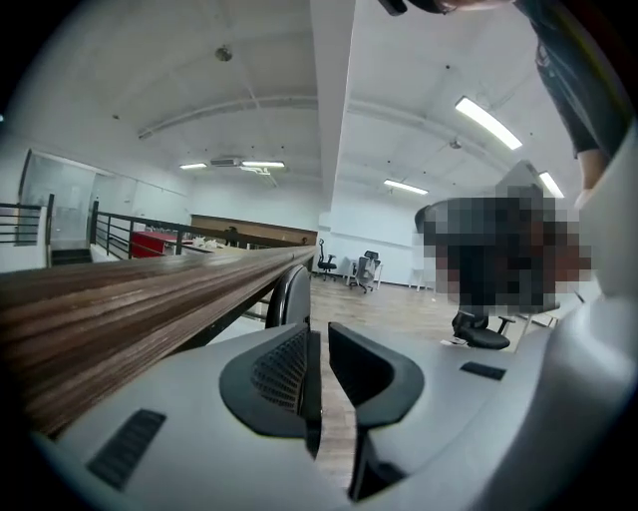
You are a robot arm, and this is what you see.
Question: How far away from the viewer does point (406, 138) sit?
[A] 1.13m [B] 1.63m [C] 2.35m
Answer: C

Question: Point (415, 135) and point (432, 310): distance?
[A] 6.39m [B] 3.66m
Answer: B

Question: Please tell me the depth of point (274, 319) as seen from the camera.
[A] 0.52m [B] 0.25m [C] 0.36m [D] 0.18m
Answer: D

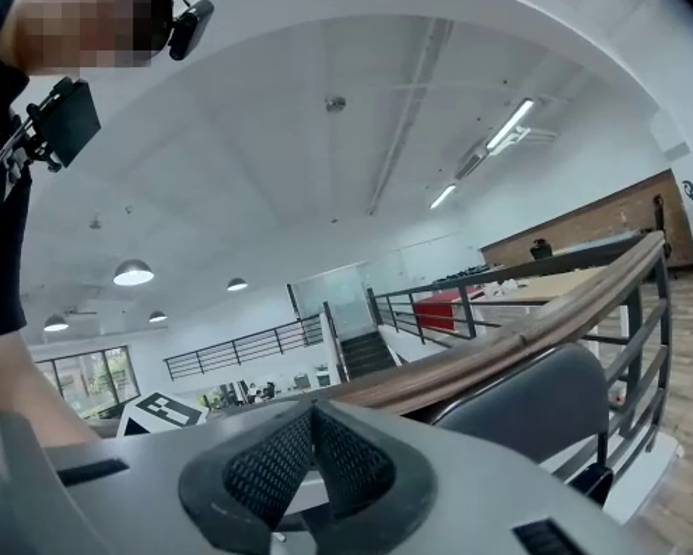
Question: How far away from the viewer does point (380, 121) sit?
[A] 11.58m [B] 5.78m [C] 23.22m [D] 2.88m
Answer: D

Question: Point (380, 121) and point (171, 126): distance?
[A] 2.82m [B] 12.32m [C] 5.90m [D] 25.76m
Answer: A

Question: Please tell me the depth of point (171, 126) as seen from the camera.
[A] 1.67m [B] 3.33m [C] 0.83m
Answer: A

